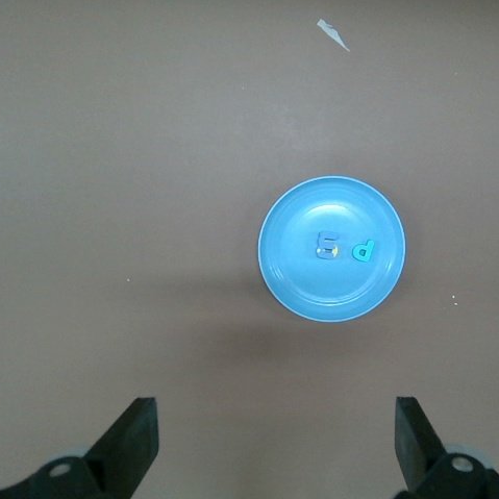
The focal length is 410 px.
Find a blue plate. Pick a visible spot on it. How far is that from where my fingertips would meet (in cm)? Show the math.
Where the fingertips would meet: at (277, 406), depth ≈ 16.4 cm
Blue plate: at (331, 241), depth ≈ 55.6 cm
Forward = object depth − fingertip depth = 55.6 − 16.4 = 39.2 cm
Right of the fingertips ≈ 4.9 cm
Down from the fingertips ≈ -7.9 cm
Distance = √(forward² + right² + down²) = √(39.2² + 4.9² + (-7.9)²) = 40.3 cm
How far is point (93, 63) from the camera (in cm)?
51.3
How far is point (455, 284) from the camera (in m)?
0.582
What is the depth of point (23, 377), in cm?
56.8
